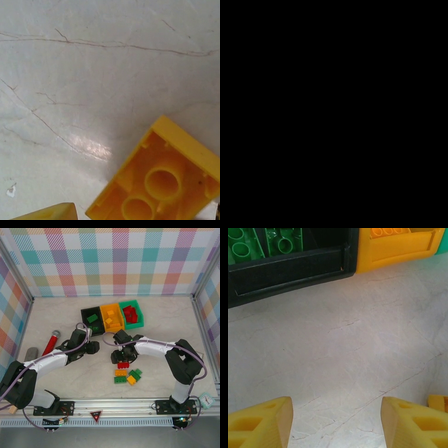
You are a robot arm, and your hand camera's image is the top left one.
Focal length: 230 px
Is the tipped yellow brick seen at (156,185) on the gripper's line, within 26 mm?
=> yep
